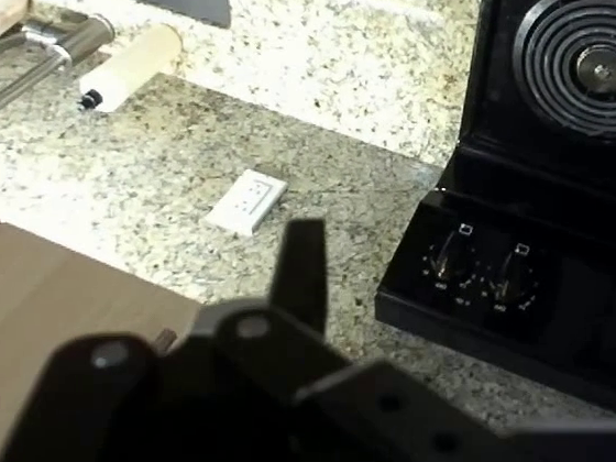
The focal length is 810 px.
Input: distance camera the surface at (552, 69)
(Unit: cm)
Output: 96.5 cm
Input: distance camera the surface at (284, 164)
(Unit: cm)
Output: 117.5 cm
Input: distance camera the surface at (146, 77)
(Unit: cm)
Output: 123.5 cm
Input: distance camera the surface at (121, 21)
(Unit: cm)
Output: 132.6 cm
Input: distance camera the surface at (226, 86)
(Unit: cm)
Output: 133.5 cm
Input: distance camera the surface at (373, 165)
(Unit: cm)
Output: 119.2 cm
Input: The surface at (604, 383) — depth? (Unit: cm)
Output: 88.6 cm
